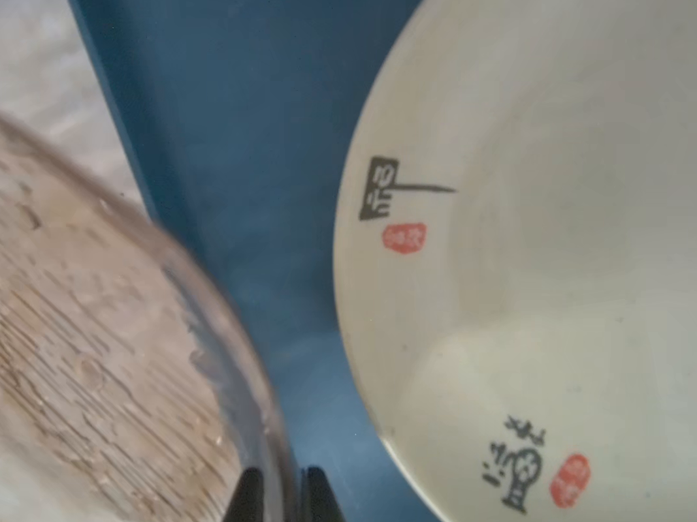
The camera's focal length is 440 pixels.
> If I wanted my jaws lined up with the blue tray located at [205, 13], how far would I slide sideways? A rough figure will do. Tell me briefly.
Maybe 2 cm left.
> If I wanted my jaws lined up with the cream plate located at [647, 215], how far would I slide sideways? A rough figure will do. Tell me briefly.
Maybe 7 cm right.
> How far should the end effector advance along its axis to be level with the blue tray located at [205, 13]? A rough figure will do. Tell me briefly.
5 cm forward.
